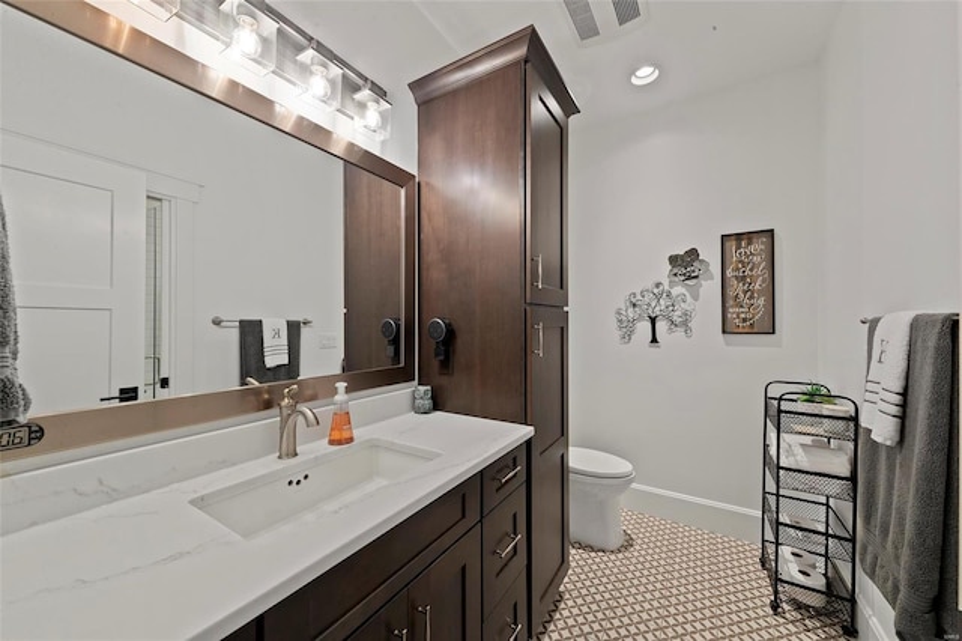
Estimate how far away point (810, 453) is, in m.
1.656
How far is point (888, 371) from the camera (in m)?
1.139
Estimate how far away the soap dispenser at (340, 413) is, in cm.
127.8
